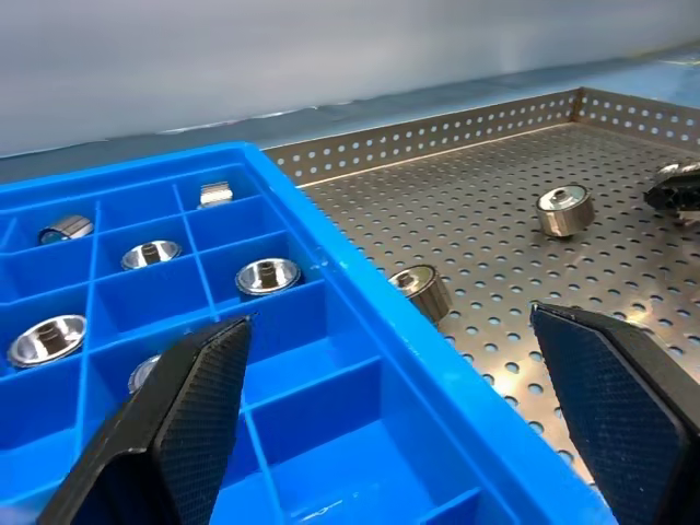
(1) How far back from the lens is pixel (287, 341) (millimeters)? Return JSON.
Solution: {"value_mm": 206}
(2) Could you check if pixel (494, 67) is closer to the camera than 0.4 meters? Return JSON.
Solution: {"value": false}
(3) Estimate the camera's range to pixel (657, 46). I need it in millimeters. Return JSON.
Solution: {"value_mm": 817}
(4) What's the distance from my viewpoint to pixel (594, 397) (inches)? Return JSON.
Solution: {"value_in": 3.1}
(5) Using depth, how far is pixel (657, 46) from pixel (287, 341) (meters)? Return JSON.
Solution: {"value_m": 0.980}
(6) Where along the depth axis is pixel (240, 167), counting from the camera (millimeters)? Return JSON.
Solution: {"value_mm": 316}
